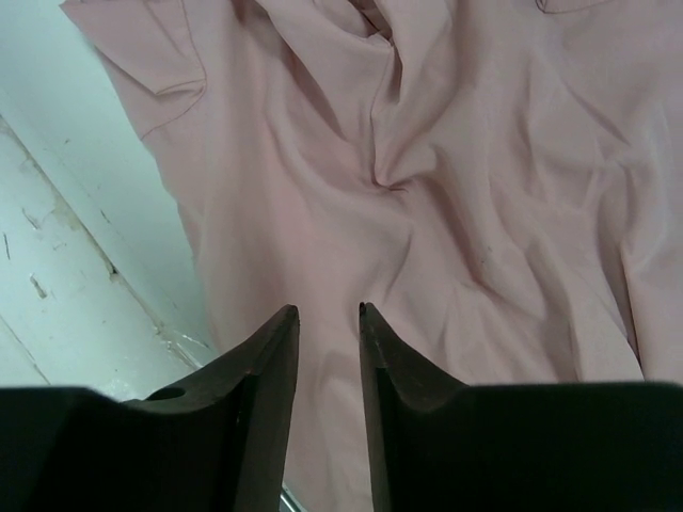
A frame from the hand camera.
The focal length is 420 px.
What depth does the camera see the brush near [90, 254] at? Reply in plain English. This image doesn't seem to have a brush in it.
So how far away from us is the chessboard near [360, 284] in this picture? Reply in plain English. I can't spot any chessboard.
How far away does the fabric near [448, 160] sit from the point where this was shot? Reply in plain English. 22.8 centimeters.
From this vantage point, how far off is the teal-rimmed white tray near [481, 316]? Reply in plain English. I don't see any teal-rimmed white tray in this image.
